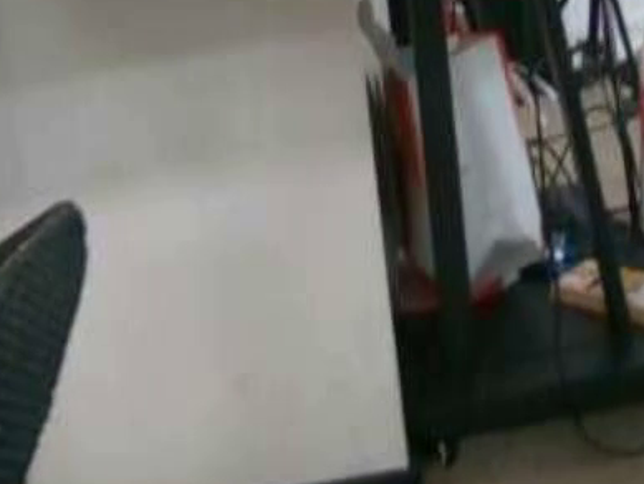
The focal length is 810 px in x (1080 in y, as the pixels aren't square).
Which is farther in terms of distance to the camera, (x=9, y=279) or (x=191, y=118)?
(x=191, y=118)

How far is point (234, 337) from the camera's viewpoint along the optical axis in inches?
36.30

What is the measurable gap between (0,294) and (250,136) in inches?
30.47

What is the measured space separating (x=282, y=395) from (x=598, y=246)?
0.428 meters

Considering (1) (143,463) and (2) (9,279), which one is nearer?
(2) (9,279)

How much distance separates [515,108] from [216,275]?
0.476m

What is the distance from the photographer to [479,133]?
109.4 cm

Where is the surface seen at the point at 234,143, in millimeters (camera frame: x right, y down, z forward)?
(-92, -79, 872)

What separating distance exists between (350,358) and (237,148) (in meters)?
0.219

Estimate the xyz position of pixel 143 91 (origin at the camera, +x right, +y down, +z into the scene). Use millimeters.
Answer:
(-188, -119, 860)

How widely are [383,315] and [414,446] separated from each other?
0.160 metres

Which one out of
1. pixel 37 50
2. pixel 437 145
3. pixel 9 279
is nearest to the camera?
pixel 9 279

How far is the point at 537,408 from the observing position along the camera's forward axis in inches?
39.20

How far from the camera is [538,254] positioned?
116.1cm

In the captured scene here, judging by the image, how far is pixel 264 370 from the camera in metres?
0.931

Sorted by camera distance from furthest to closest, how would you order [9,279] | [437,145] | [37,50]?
[437,145], [37,50], [9,279]

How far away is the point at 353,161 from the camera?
34.44 inches

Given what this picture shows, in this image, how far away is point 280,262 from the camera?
90.1cm

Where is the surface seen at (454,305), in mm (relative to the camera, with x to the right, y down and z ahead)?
(171, 60, 1036)

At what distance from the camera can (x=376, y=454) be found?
0.952 metres

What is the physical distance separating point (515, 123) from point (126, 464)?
0.607 meters

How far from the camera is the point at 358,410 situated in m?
0.940
